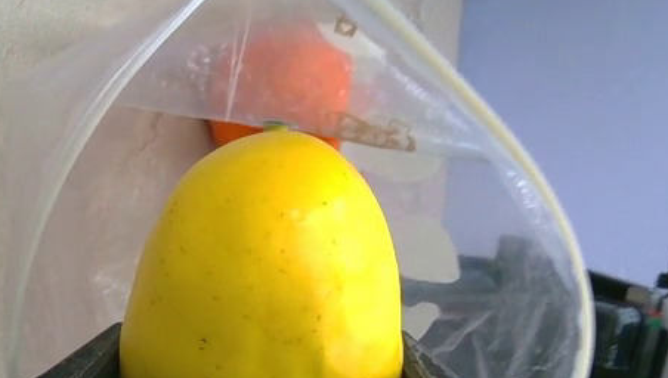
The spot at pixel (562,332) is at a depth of 24.3 cm.
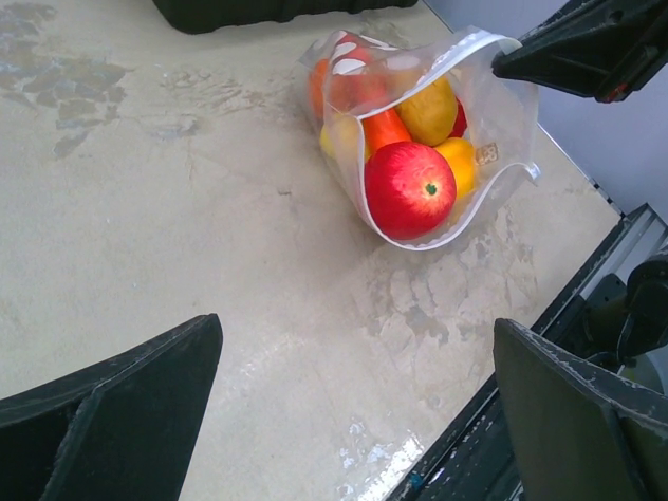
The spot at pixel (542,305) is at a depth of 48.7 cm.
